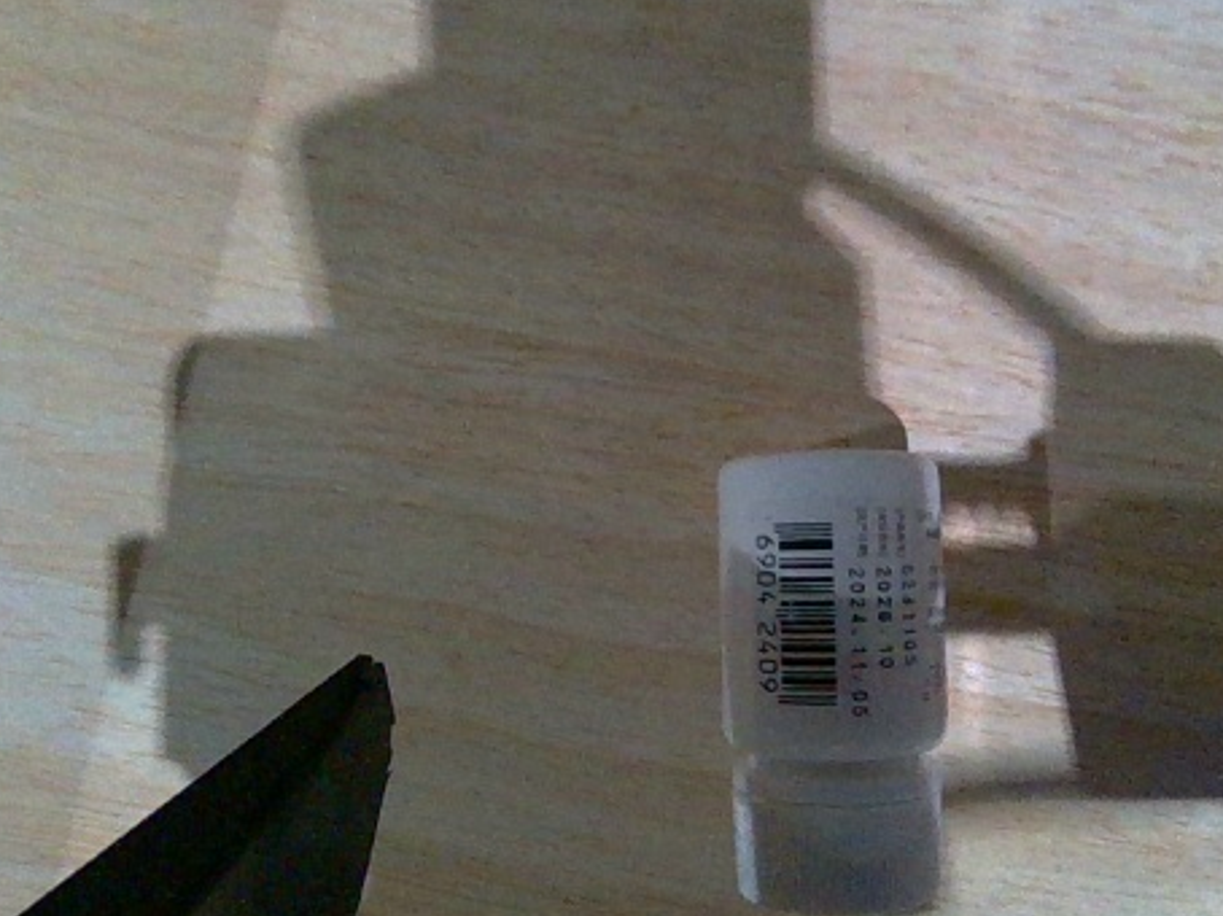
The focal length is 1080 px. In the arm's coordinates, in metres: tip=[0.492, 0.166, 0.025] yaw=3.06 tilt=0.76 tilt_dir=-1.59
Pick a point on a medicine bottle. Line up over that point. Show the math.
Medicine bottle: pixel (836, 680)
Spot straight below the gripper: (809, 704)
Error right in the picture ≈ 0.003 m
Error up in the picture ≈ 0.003 m
Picture right, in the arm's axes = (cos(yaw), sin(yaw)) = (cos(3.06), sin(3.06)) = (-0.997, 0.082)
Picture up, in the arm's axes = (-sin(yaw), cos(yaw)) = (-0.082, -0.997)
Move = error right * picture right + error up * picture up = 0.003 * (-0.997, 0.082) + 0.003 * (-0.082, -0.997) = (-0.003, -0.003) m
Goal = tip + move = (0.492, 0.166) + (-0.003, -0.003) = (0.489, 0.163) m
Distance to move = sqrt((-0.003)^2 + (-0.003)^2) = 0.004 m
Lined up already (within 0.02 m)? 0.004 < 0.02, so yes
